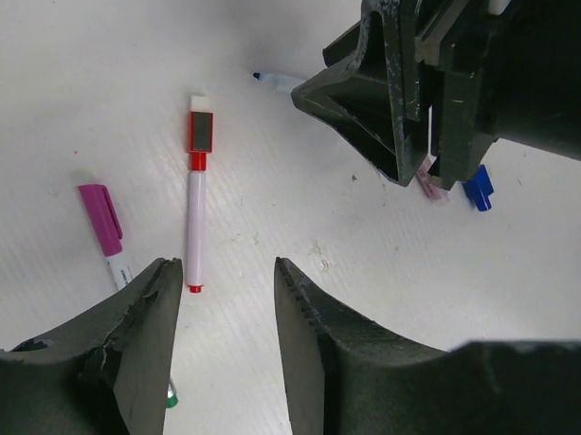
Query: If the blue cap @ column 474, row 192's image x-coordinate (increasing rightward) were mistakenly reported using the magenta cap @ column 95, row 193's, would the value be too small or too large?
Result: too small
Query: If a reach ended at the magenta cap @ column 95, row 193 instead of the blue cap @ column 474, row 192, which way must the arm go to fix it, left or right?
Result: right
